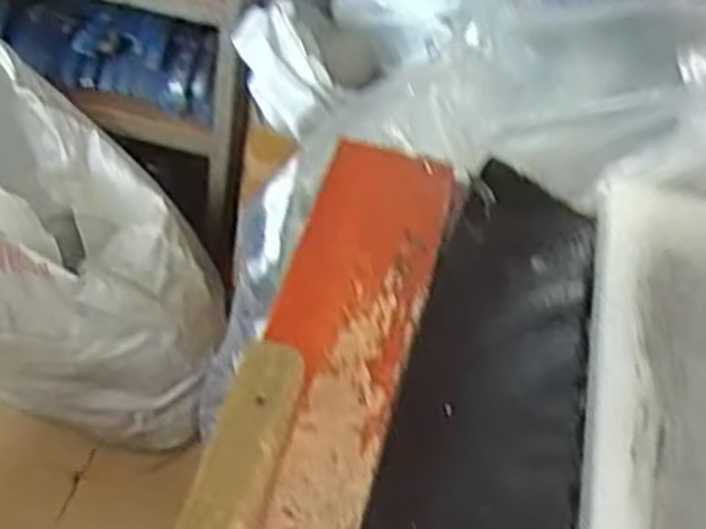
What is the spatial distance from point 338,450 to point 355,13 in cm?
121.1

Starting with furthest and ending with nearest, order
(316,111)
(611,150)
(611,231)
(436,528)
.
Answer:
1. (316,111)
2. (611,150)
3. (611,231)
4. (436,528)

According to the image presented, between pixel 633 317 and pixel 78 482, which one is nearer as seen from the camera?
pixel 633 317

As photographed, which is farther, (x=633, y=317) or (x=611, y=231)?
(x=611, y=231)

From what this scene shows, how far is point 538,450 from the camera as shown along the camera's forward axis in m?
0.676

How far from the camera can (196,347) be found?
171.0 cm

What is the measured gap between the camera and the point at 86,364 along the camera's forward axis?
159.1 cm

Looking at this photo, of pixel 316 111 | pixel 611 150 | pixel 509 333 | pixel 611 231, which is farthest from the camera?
pixel 316 111

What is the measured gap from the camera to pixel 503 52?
1212mm

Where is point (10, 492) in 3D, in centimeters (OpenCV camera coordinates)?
(-59.2, 39.4, 164.3)

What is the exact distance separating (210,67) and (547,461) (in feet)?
3.938

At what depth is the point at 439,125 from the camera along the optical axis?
108.9 cm

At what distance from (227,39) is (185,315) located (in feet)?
1.562

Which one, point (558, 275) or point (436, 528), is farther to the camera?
point (558, 275)

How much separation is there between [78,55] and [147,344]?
1.799 ft

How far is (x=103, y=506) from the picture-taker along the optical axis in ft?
5.355

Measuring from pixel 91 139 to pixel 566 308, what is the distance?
1.111 metres

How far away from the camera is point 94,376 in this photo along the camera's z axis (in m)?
1.615

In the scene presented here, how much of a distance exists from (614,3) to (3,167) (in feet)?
3.553

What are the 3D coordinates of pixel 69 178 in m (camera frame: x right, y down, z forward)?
(-0.491, -0.149, 1.656)

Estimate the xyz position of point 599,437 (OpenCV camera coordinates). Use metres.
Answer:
(0.168, 0.119, 0.669)

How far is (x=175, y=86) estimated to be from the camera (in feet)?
5.791

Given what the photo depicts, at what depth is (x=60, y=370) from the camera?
1.601 metres
